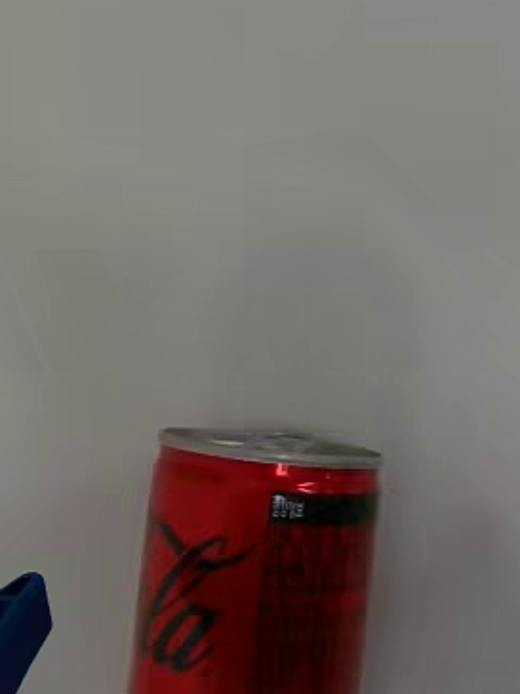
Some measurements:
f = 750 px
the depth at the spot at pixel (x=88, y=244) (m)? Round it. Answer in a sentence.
From the viewpoint of this photo, the spot at pixel (x=88, y=244) is 0.21 metres away.

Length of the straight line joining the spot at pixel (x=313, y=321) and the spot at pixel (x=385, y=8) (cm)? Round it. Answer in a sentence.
The distance separating the spot at pixel (x=313, y=321) and the spot at pixel (x=385, y=8) is roughly 9 centimetres.

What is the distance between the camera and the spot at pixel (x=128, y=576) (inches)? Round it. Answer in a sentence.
The distance between the lens and the spot at pixel (x=128, y=576) is 8 inches.

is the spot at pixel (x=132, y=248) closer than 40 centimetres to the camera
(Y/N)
Y.

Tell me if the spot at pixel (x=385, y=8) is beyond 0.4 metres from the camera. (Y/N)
N.

